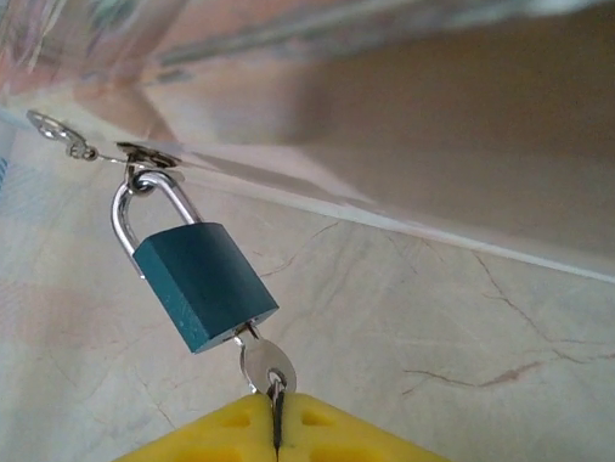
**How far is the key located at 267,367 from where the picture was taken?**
Estimated at 10 centimeters.

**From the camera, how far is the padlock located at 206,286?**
It's about 10 centimeters away.

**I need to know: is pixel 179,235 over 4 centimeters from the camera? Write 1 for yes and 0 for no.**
1

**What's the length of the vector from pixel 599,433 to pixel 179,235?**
Somewhere around 9 centimeters.

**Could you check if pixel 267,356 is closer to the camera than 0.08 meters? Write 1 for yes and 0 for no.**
0

